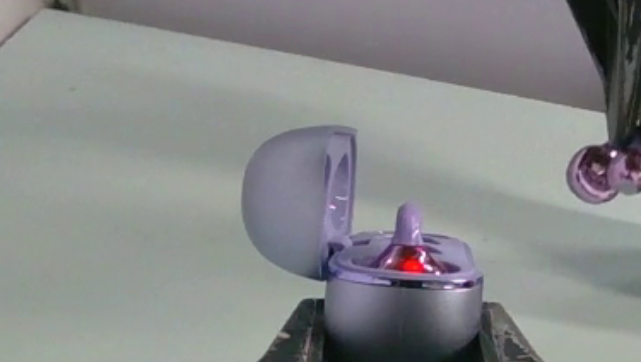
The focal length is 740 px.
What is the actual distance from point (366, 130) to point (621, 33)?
0.564 metres

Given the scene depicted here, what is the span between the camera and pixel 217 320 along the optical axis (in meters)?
0.562

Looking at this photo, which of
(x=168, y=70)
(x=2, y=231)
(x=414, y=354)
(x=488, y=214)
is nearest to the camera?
(x=414, y=354)

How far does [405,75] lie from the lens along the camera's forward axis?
847mm

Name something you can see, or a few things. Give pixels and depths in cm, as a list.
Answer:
- purple charging case [404,311]: 11.6 cm
- held earbud [607,169]: 20.9 cm

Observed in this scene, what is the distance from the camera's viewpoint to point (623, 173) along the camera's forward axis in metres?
0.202

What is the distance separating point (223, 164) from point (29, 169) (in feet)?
0.540

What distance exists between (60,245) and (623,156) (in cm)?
50.7

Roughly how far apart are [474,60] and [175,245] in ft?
1.474

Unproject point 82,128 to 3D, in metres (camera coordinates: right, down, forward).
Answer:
(-0.220, -0.048, 0.730)

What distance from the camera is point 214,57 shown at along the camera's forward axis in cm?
84.7

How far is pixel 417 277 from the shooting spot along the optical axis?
0.382ft

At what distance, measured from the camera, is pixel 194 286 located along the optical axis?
587 mm

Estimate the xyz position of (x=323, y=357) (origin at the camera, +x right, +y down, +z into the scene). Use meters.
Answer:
(0.001, 0.028, 0.118)

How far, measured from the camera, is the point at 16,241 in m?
0.614

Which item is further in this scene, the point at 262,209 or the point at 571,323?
the point at 571,323

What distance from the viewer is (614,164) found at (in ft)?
0.674

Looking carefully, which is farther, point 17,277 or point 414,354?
point 17,277
